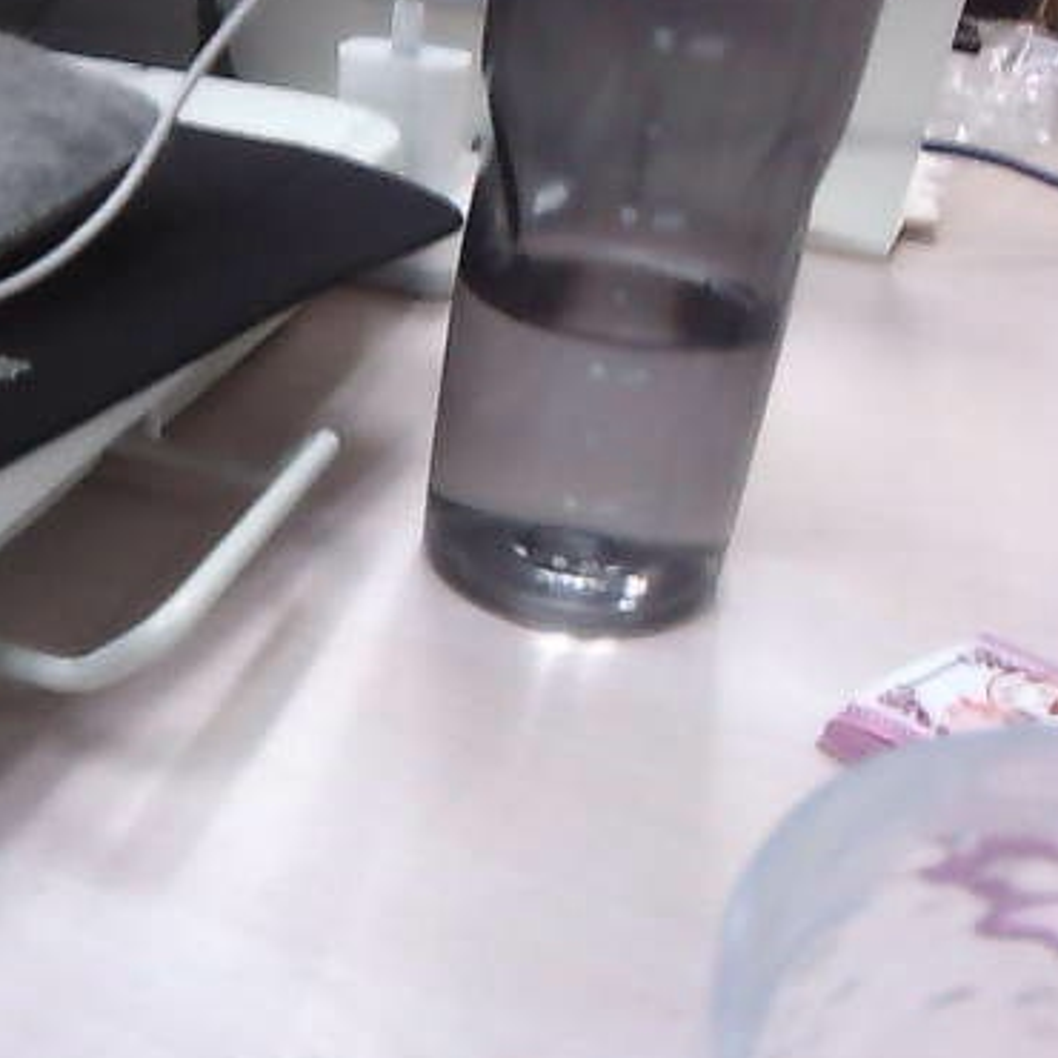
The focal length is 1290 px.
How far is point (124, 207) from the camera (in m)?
0.29
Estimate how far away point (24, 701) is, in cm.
24.9
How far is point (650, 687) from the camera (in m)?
0.27
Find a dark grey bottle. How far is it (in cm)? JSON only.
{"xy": [673, 75], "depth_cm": 22.6}
